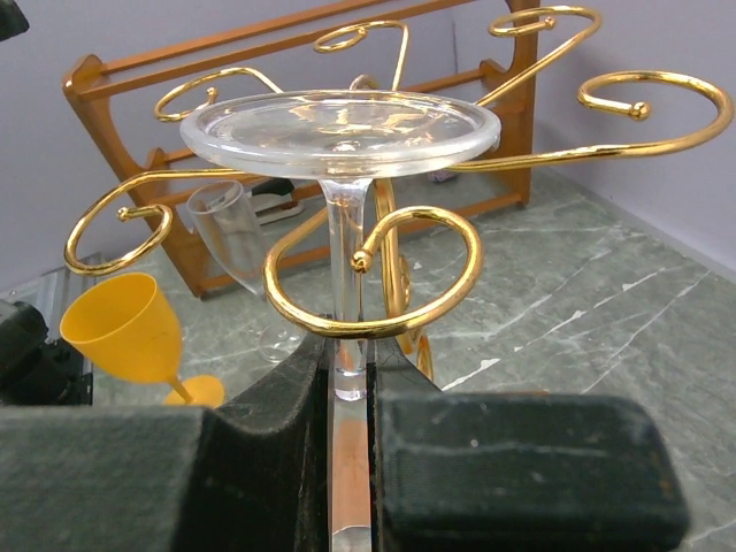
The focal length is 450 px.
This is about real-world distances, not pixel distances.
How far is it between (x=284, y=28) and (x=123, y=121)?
32.7 centimetres

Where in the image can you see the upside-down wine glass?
(346, 129)

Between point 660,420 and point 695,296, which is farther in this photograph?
point 695,296

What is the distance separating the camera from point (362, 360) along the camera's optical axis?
0.108 metres

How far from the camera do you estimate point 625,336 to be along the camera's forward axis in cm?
47.1

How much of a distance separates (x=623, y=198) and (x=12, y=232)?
3.019ft

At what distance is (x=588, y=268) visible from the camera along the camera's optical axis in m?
0.550

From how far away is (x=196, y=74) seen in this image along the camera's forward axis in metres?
0.499

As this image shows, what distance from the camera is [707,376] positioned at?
1.389 feet

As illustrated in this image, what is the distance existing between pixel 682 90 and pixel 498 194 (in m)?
0.258

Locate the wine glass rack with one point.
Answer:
(391, 326)

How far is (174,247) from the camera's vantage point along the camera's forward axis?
1.880ft

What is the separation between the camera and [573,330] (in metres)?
0.489

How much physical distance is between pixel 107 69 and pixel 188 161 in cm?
15.0

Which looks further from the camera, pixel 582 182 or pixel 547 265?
pixel 582 182

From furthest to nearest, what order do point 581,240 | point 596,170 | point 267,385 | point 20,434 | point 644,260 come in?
point 596,170, point 581,240, point 644,260, point 267,385, point 20,434

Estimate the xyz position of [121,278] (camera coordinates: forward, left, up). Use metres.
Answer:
(0.423, 0.241, -0.006)

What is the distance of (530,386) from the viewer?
0.449 meters

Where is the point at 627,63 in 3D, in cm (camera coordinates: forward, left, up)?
(53.8, -30.2, 25.2)
